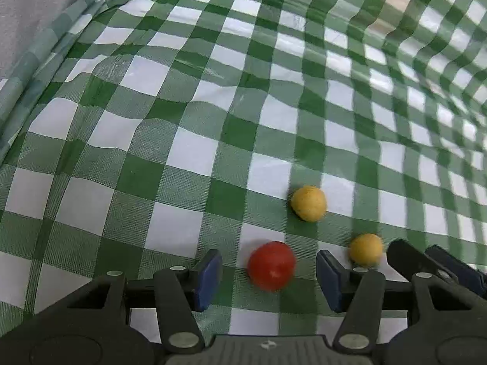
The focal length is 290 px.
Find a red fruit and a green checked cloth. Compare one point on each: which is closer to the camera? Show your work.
Red fruit: pixel (272, 266), depth ≈ 17.2 cm
Green checked cloth: pixel (201, 144), depth ≈ 20.8 cm
Comparison: 17.2 < 20.8
Answer: red fruit
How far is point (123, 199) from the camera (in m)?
0.17
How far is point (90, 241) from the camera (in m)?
0.15
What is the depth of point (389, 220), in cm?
24.9
